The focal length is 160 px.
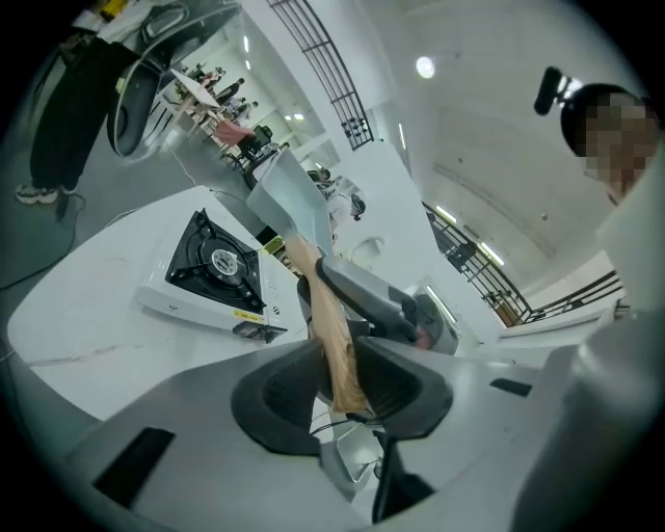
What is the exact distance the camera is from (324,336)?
0.11 meters

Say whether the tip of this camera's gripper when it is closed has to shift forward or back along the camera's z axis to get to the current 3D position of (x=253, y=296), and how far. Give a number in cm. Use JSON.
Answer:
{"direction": "forward", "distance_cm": 21.4}

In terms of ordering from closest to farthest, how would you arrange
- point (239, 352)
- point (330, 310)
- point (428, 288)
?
point (330, 310) < point (239, 352) < point (428, 288)

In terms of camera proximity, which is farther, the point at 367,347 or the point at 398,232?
the point at 398,232

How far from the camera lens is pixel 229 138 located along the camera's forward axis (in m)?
2.10

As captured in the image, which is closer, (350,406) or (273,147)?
(350,406)

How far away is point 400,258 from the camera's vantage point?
2.17 meters

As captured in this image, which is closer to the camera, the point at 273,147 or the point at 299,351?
the point at 299,351

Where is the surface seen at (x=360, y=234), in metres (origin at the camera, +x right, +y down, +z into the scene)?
(0.412, -0.502, 2.549)

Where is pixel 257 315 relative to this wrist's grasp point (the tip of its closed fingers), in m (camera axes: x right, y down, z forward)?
(-0.176, 0.056, 0.200)

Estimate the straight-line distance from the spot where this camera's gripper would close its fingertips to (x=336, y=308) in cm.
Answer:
2.3

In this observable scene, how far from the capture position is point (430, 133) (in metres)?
3.52

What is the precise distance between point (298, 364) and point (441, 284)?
13.629 ft

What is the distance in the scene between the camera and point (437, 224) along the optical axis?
3.74 m

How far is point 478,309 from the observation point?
283.7 cm

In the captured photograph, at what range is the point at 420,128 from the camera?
11.598 feet

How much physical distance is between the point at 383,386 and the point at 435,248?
2.41 meters

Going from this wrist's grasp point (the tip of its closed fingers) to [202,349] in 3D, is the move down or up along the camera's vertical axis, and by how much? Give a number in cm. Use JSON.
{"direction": "down", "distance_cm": 10.1}

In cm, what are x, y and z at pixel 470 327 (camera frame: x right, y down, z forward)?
(321.8, 151.1, 291.3)

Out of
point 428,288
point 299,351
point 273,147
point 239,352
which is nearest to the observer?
point 299,351

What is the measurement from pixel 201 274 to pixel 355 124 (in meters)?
5.01

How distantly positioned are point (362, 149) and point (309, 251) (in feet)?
15.43

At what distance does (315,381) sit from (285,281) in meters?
0.60

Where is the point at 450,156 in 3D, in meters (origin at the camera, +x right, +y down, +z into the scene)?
(3.550, -3.341, 3.616)

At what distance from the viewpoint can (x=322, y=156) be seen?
393.5 cm

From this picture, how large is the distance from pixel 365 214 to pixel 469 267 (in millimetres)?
2859

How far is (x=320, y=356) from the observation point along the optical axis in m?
0.10
